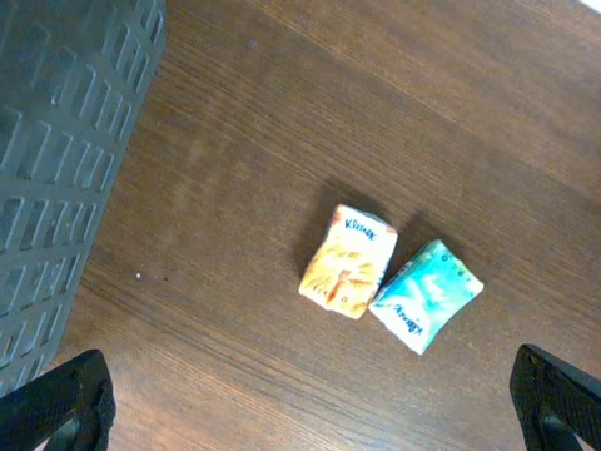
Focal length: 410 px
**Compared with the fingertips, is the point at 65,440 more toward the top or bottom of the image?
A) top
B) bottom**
B

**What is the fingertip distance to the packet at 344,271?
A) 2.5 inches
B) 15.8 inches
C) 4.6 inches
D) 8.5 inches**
D

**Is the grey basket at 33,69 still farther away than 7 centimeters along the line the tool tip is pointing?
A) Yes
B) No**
A

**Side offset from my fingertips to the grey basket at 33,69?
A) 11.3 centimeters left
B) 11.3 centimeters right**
A

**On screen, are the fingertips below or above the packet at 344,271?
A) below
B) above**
A

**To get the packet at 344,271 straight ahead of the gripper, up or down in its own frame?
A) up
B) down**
B

